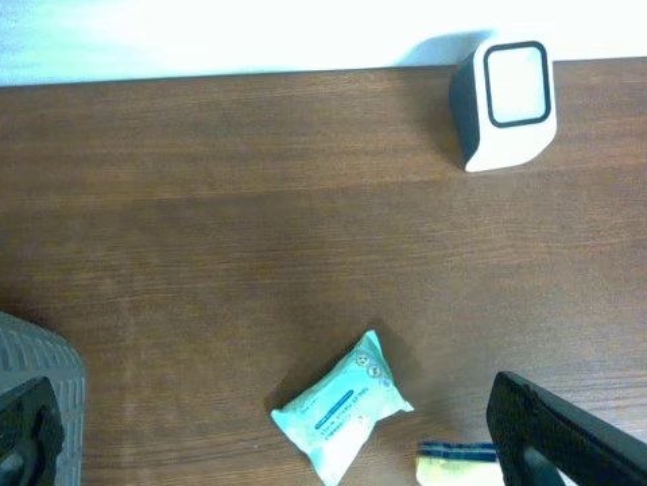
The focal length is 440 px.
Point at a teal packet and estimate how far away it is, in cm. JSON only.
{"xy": [326, 420], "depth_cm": 41.6}
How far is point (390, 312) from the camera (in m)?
0.471
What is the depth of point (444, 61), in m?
0.534
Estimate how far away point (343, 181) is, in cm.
50.0
